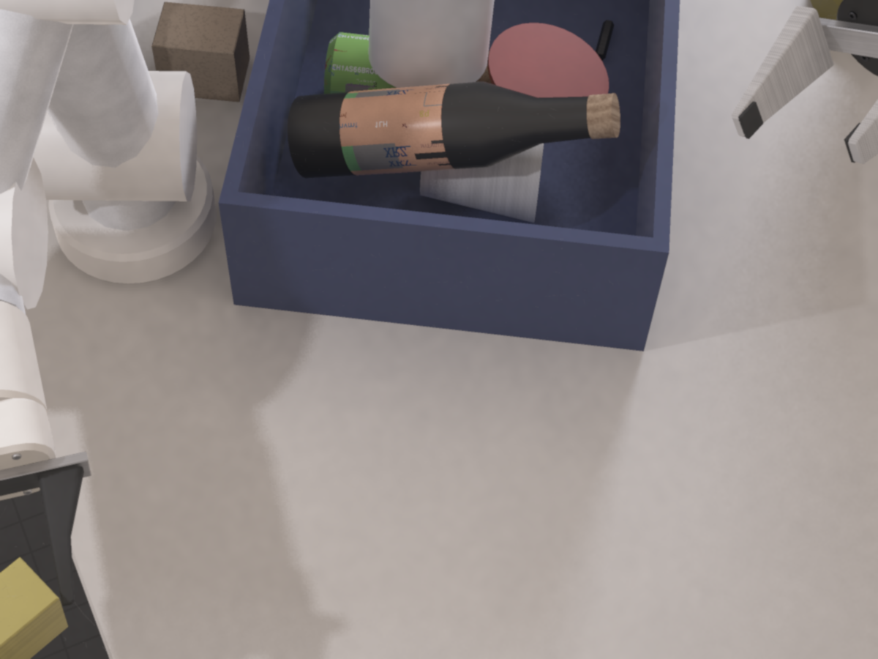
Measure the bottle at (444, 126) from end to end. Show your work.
Real size ~ 23.5 cm
Edge pixels: (287, 136), (619, 115)
Size in the image = sqrt((619 - 287)**2 + (136 - 115)**2) = 333 px
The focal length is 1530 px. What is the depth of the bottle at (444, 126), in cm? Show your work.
Distance from the camera = focal length * real size / size in the image = 1530 * 23.5 / 333 = 108.0 cm
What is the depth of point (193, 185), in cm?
110.5
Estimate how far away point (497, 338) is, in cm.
110.8
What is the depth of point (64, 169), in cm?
103.9
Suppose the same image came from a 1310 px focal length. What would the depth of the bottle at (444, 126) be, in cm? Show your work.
Distance from the camera = focal length * real size / size in the image = 1310 * 23.5 / 333 = 92.4 cm
